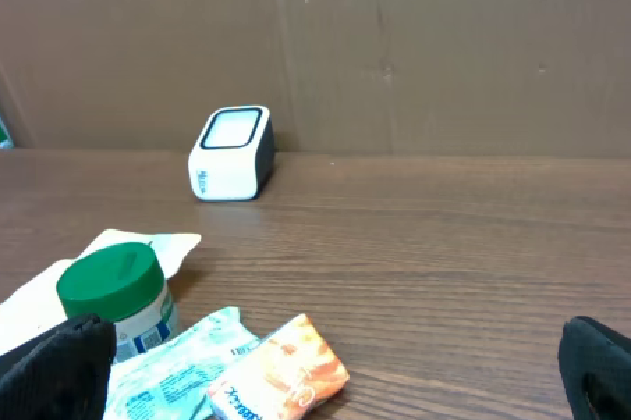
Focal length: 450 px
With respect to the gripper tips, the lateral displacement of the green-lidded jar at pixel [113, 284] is 16 centimetres to the left.
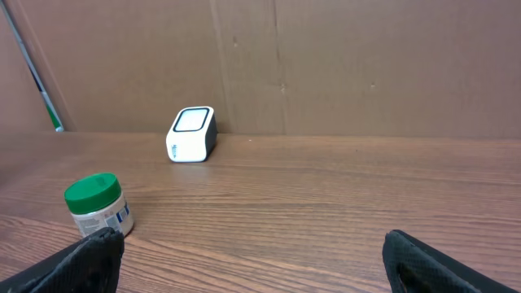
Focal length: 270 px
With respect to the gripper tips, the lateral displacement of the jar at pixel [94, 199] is 21 centimetres to the left.
